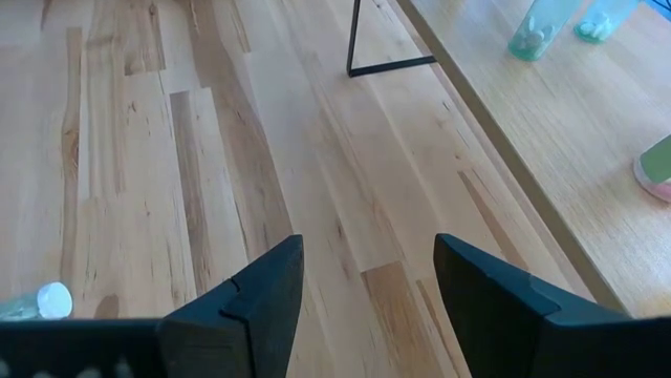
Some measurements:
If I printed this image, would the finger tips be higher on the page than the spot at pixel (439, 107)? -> no
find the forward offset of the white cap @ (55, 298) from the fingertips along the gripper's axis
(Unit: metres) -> 0.103 metres
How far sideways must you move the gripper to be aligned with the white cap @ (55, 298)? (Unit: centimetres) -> left: 21.8 centimetres
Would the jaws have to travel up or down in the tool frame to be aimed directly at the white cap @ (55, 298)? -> down
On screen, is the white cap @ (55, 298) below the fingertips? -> yes
